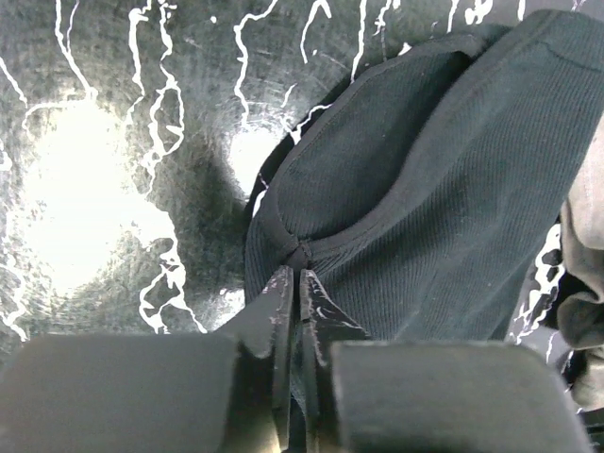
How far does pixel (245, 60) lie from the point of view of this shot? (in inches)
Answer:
The camera is 5.2 in from pixel (245, 60).
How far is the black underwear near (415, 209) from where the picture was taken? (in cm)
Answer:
Estimated at 16.5 cm.
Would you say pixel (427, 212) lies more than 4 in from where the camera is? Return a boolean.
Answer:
True
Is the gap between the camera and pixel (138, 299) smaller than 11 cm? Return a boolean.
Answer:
False
